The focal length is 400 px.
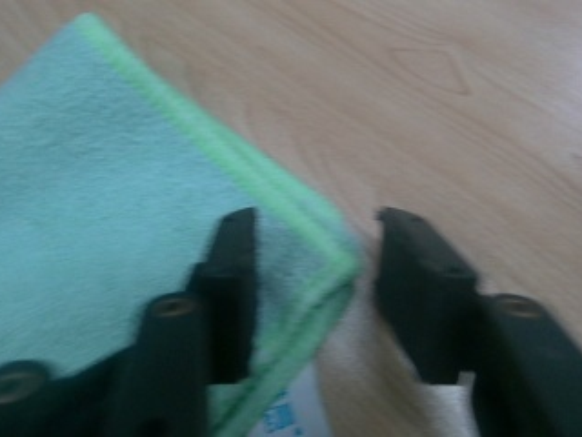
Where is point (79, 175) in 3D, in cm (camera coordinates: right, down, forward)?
(-5.6, -1.1, 10.3)

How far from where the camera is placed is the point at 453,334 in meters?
0.072

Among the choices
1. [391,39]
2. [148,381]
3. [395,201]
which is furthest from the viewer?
[391,39]

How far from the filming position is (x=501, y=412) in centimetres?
6.2

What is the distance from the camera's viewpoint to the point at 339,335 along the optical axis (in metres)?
0.105

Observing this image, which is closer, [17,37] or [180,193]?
[180,193]

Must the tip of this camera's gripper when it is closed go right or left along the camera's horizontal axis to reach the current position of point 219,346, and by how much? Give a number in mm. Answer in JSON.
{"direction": "left", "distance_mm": 20}

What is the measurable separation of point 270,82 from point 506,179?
0.274 feet

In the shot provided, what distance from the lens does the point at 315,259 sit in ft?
0.296

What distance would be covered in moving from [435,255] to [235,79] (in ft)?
0.321

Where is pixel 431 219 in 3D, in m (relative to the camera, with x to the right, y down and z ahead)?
(0.042, 0.000, 0.118)

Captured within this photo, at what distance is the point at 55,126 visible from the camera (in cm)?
11.3

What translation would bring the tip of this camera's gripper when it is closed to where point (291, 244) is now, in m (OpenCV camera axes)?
(-0.007, 0.000, -0.020)

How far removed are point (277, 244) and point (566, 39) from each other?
135mm

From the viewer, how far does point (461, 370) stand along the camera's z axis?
75 millimetres

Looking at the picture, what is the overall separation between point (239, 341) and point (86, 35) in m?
0.126

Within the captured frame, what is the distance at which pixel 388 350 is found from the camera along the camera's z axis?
104 millimetres

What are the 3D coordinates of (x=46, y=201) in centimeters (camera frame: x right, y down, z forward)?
(-6.3, -0.4, 10.0)

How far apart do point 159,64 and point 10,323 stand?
9.8 cm

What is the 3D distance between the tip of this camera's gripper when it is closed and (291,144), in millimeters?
35

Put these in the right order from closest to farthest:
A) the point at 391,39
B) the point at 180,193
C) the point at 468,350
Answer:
1. the point at 468,350
2. the point at 180,193
3. the point at 391,39

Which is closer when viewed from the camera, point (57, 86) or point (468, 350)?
point (468, 350)

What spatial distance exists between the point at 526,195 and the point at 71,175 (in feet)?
0.428

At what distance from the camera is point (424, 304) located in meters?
0.073

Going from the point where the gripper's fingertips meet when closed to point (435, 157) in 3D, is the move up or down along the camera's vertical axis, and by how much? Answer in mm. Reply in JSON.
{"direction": "up", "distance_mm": 26}

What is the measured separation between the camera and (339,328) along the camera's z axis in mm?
103

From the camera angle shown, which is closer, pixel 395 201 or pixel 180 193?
pixel 180 193
